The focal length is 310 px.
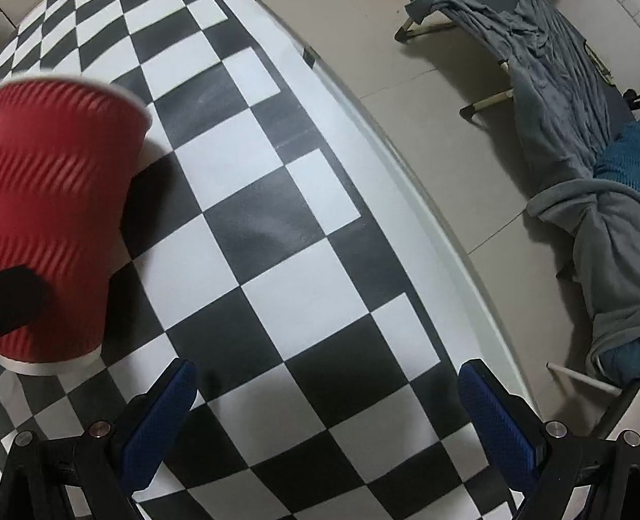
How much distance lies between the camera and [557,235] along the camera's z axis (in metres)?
0.919

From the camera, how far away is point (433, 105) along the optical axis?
946mm

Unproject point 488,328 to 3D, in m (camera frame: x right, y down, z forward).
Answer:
(0.084, 0.034, 0.140)

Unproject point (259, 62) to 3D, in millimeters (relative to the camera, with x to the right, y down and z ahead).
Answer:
(-34, -109, 148)

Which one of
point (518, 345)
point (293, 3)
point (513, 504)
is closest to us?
point (513, 504)

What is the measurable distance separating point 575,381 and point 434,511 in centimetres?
125.9

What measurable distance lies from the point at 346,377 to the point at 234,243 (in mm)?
79

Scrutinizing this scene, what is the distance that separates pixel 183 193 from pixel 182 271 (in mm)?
37

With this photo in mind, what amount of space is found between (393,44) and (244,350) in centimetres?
123.0

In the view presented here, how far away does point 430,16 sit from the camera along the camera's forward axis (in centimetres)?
94.4

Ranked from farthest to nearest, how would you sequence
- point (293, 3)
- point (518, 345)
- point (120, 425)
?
point (293, 3) → point (518, 345) → point (120, 425)

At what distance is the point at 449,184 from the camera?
92.9cm

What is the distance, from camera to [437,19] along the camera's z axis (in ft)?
3.092

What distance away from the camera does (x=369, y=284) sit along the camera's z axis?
0.139m

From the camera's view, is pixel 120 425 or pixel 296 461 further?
pixel 296 461

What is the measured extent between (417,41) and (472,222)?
2.427 feet

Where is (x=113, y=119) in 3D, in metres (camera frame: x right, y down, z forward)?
(-0.081, -0.056, 0.096)

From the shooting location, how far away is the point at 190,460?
0.129m

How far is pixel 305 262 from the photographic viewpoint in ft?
0.457

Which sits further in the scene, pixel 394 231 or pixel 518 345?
pixel 518 345

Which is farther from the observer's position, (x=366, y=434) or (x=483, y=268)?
(x=483, y=268)

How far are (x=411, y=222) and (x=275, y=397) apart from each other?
102 millimetres

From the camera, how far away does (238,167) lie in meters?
0.142
